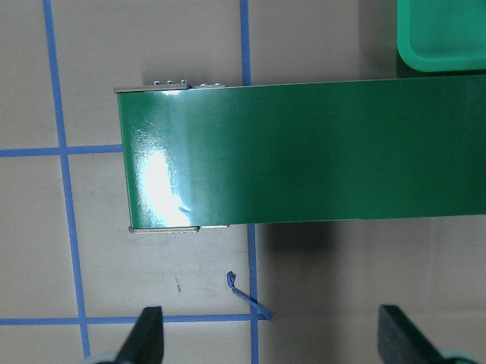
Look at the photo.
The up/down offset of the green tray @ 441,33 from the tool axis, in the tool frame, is 21 centimeters up.
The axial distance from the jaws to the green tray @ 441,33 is 29 centimeters.
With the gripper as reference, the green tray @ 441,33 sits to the right.
